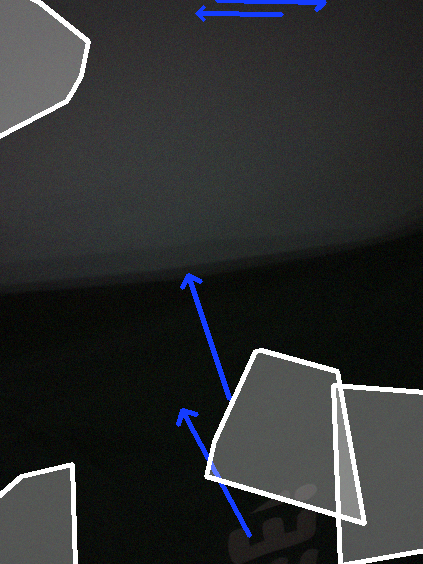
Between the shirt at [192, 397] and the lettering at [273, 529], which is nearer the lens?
The shirt

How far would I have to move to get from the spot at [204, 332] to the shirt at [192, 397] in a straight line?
3.4 cm

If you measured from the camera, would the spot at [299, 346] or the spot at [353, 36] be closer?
The spot at [353, 36]

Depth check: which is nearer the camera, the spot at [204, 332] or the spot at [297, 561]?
The spot at [204, 332]

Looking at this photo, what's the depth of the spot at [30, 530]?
25.3 cm

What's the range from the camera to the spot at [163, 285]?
21.1 cm

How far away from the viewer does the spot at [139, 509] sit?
26.6 cm

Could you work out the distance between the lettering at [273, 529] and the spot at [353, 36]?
25.7 cm

